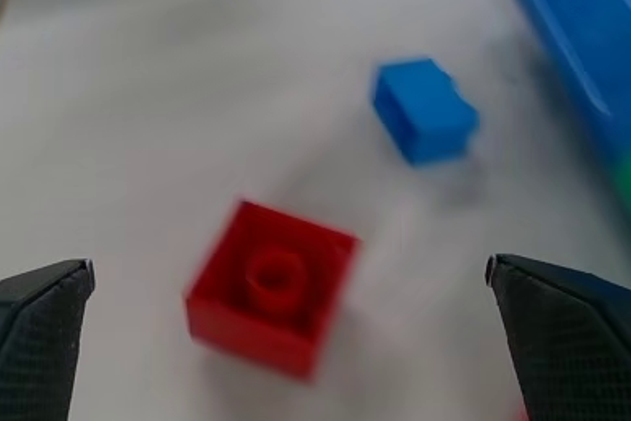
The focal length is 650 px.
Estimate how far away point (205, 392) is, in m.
0.16
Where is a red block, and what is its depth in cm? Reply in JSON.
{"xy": [262, 299], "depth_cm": 15.0}
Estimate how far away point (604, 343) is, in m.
0.07
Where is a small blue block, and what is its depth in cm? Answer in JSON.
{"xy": [422, 109], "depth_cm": 19.8}
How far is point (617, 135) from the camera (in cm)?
18.2
